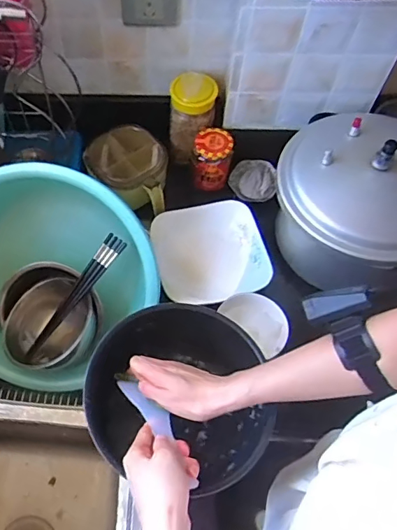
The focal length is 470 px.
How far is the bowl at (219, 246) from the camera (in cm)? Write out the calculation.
Edge pixels: (157, 266), (263, 239)
Physical span: about 19.2 cm
Span in the image = sqrt((263 - 157)^2 + (266 - 239)^2) = 109 px
Depth = focal length * physical span / span in the image = 470 * 19.2 / 109 = 82.8 cm
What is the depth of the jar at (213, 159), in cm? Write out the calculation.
Edge pixels: (214, 127), (212, 191)
Physical span: about 11.7 cm
Span in the image = sqrt((214 - 212)^2 + (191 - 127)^2) = 64 px
Depth = focal length * physical span / span in the image = 470 * 11.7 / 64 = 85.9 cm
